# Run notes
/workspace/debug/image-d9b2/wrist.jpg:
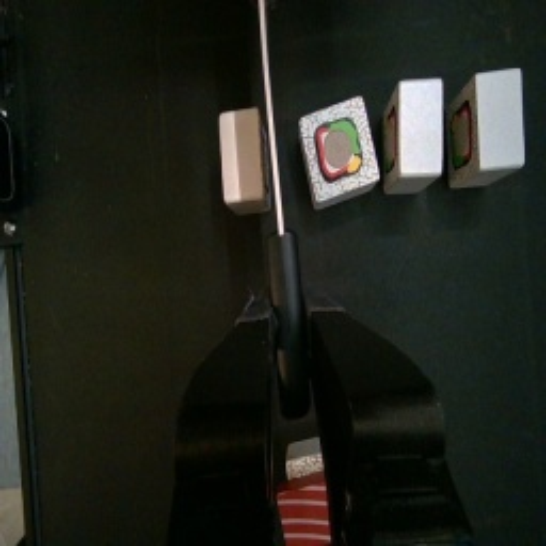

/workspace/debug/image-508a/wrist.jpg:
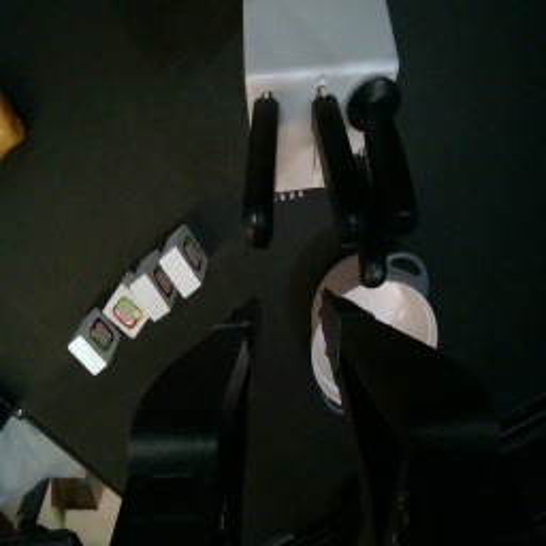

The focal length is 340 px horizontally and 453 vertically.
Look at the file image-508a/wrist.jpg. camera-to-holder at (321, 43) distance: 15.8cm
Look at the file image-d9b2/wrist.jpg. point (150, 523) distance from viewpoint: 21.4cm
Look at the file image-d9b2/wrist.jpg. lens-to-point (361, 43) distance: 20.5cm
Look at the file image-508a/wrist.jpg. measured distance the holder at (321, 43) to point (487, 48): 18.9cm
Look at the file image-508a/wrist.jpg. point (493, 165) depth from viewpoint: 29.9cm
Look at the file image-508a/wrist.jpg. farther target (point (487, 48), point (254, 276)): point (254, 276)
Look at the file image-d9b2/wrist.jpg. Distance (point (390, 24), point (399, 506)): 20.7cm
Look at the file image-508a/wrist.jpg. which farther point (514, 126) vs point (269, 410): point (269, 410)
